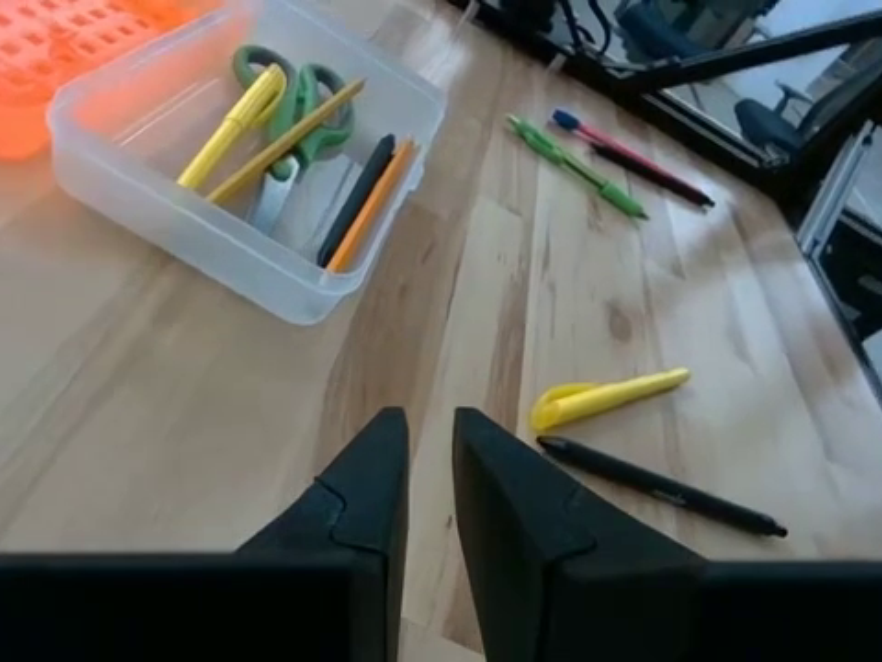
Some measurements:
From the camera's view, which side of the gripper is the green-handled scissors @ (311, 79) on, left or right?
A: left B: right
A
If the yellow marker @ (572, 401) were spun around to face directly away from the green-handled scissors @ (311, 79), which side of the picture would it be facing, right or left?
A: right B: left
A
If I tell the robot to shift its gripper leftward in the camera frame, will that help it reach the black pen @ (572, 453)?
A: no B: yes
A
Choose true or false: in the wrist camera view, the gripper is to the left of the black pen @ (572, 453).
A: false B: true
B
